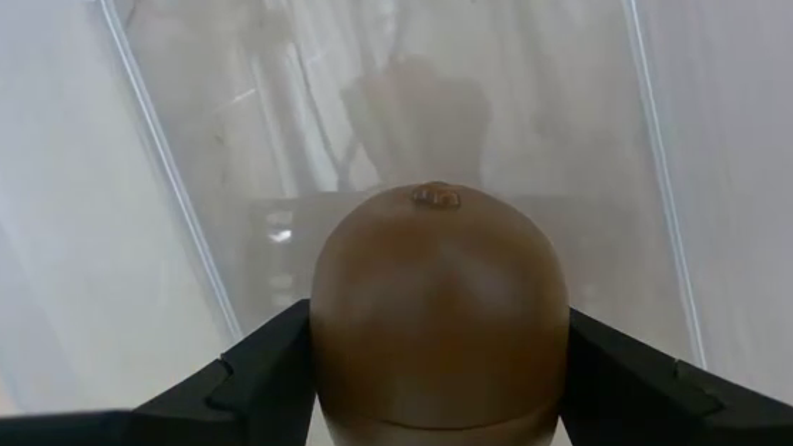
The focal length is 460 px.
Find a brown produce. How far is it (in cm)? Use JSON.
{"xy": [440, 298], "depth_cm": 8.0}
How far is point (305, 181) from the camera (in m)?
0.116
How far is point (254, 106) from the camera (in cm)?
11.3
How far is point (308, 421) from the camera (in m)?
0.087
